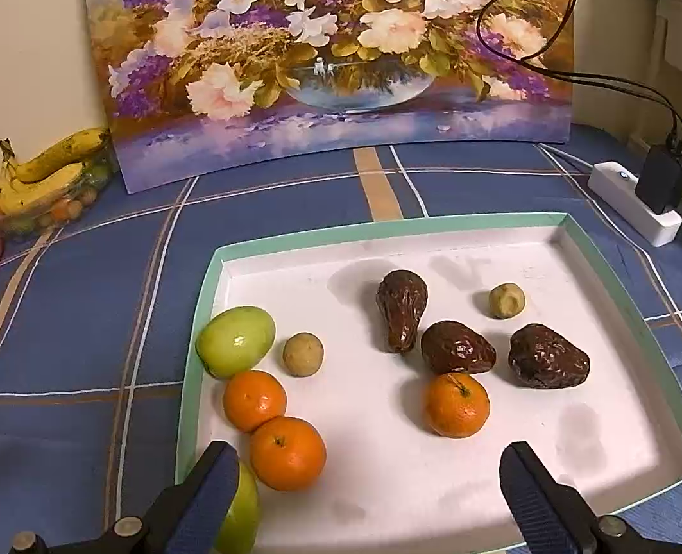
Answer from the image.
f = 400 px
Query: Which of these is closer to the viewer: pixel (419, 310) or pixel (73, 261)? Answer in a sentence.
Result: Pixel (419, 310) is the nearer one.
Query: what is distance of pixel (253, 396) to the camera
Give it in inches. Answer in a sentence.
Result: That's 7.8 in.
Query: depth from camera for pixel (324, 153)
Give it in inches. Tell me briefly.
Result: Around 17.9 in.
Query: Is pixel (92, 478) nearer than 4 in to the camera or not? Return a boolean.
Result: False
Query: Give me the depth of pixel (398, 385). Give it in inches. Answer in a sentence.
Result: Its depth is about 8.9 in.
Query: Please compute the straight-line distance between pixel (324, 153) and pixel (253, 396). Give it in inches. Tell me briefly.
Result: About 13.1 in, straight-line.
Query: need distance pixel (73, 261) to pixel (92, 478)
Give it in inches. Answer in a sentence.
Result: It's about 10.4 in.
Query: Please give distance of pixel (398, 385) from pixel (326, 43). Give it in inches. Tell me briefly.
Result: About 14.7 in.
